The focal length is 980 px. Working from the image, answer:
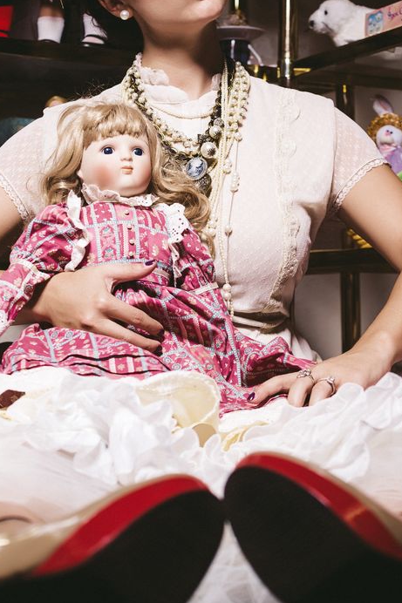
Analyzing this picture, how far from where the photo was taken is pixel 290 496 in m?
0.72

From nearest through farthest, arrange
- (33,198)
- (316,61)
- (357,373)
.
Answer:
(357,373) < (33,198) < (316,61)

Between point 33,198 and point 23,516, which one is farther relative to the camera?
point 33,198

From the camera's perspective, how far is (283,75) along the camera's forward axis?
6.62 ft

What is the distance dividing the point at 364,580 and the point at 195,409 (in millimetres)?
411

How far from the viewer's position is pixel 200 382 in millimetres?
1124

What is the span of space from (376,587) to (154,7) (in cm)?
103

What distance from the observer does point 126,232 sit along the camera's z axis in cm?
130

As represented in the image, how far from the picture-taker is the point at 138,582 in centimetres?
71

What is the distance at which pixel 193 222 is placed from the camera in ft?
4.72

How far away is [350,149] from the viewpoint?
155cm

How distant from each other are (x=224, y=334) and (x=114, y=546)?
0.64 metres

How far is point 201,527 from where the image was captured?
0.75 m

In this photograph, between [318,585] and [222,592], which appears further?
[222,592]

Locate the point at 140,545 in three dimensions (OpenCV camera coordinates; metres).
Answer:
(-0.04, 0.17, 0.70)

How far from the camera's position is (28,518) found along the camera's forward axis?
847mm

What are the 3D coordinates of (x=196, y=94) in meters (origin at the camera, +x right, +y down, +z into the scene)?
(-0.01, -0.33, 1.57)

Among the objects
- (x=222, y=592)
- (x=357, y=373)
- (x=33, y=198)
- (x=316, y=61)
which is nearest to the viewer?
(x=222, y=592)

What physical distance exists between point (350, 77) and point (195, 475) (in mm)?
1311

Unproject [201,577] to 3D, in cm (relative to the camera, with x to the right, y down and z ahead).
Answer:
(0, 21, 76)

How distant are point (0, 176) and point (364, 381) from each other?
0.66 m

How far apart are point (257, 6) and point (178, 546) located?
6.47 feet

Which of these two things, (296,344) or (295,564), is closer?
(295,564)
